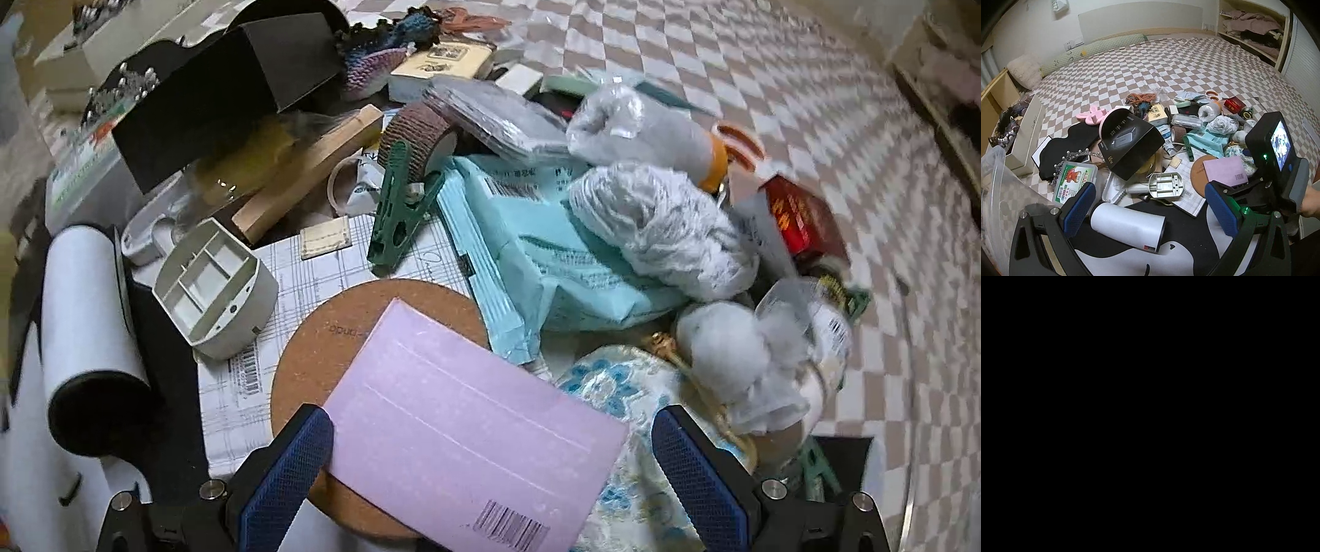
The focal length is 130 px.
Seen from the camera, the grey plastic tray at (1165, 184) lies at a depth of 9.0 inches.
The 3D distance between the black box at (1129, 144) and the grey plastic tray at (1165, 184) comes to 3.9 inches.
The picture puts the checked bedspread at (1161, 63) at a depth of 22.0 inches.
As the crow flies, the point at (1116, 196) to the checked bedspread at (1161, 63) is 24.2 inches.
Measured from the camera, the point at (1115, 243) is 7.7 inches away.
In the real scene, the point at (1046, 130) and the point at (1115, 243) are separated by 17.6 inches, point to point.
